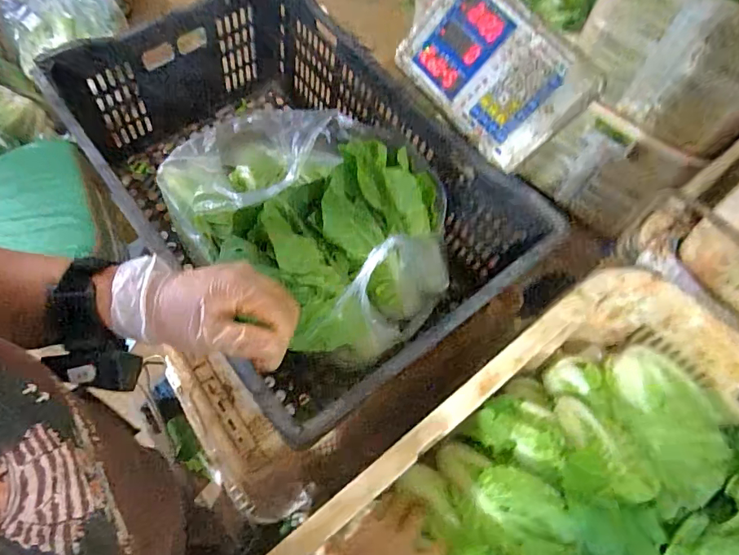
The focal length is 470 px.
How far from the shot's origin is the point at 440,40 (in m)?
0.661

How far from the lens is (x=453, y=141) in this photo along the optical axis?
0.666 meters

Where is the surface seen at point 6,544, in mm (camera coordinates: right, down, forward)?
(-147, 108, 163)

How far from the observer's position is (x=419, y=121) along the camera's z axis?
686mm

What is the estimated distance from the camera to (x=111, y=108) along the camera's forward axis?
2.225ft

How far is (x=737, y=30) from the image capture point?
103.6 cm

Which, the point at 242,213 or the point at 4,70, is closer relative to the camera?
the point at 242,213

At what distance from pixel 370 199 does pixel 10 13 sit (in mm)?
1565

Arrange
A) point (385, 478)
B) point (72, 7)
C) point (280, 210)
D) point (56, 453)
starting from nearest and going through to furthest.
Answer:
point (56, 453)
point (385, 478)
point (280, 210)
point (72, 7)

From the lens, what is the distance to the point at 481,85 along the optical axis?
637 millimetres

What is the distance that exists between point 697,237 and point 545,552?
38.9cm

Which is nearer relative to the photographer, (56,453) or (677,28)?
(56,453)

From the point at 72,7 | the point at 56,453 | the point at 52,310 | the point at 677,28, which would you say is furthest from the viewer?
the point at 72,7

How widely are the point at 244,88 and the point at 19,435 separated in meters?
0.771

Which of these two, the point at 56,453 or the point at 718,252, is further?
the point at 718,252

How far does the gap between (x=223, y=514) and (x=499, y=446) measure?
2.367 ft

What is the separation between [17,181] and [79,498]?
4.540 ft

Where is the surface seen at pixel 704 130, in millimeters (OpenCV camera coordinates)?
(712, -317, 1170)

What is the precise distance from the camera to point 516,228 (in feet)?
2.159

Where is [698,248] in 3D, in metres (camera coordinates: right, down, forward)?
(0.360, -0.030, 0.595)

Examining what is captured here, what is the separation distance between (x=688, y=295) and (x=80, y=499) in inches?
24.60

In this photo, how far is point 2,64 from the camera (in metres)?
1.386

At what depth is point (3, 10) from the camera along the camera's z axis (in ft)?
4.408
